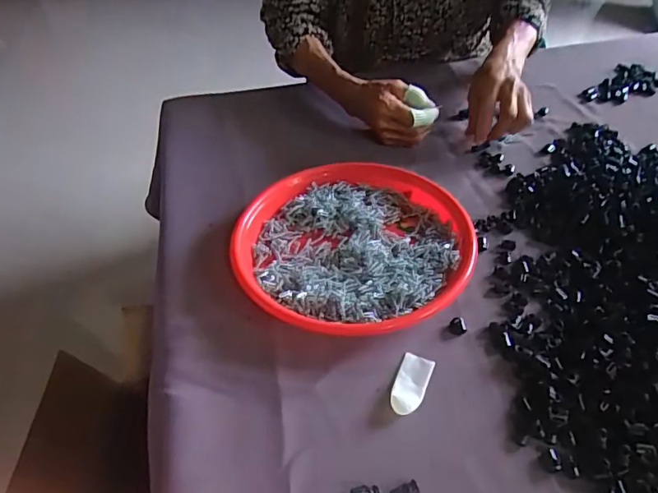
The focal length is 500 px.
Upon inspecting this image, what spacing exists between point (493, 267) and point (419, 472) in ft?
0.72

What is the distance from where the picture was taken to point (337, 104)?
70.2 cm

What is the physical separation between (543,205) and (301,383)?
12.82 inches

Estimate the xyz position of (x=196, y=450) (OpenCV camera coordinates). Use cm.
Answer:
(-10.0, 15.4, 38.0)

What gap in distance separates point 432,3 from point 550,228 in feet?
1.41

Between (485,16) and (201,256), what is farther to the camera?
(485,16)

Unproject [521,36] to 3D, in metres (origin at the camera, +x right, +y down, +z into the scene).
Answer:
(0.262, -0.286, 0.663)

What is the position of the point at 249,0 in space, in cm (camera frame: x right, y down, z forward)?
(-39.0, -121.4, 246.9)

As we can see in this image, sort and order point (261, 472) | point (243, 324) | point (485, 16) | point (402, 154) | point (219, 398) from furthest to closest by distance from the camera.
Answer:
1. point (485, 16)
2. point (402, 154)
3. point (243, 324)
4. point (219, 398)
5. point (261, 472)

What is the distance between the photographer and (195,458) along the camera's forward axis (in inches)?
14.80

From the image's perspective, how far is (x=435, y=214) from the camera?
0.54 metres

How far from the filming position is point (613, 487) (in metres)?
0.33

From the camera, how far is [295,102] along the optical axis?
760 millimetres

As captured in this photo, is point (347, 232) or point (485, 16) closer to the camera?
point (347, 232)

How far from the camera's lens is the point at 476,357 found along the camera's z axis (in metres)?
0.42

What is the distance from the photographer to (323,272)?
19.16 inches

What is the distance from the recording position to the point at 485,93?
0.60m

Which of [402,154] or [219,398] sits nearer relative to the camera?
[219,398]

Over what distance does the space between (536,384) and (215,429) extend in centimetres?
25.7

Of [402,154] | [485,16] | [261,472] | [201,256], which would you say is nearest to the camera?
[261,472]

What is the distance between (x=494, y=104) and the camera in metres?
0.60

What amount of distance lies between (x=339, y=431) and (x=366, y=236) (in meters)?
0.21

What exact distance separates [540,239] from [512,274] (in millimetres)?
63
